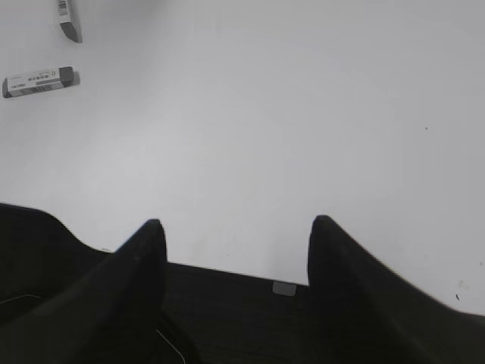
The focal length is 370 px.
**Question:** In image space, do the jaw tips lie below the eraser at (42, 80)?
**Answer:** Yep.

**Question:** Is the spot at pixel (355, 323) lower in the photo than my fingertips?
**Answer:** Yep.

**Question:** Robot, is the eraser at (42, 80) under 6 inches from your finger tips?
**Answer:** Nope.

